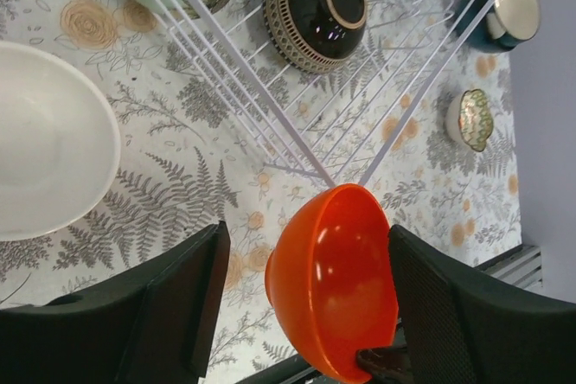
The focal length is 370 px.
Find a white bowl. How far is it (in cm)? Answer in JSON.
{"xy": [33, 141], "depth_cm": 26.6}
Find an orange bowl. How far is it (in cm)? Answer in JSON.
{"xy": [329, 282], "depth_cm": 23.7}
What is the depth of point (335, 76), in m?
0.45
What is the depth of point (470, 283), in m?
0.08
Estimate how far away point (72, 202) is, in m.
0.24
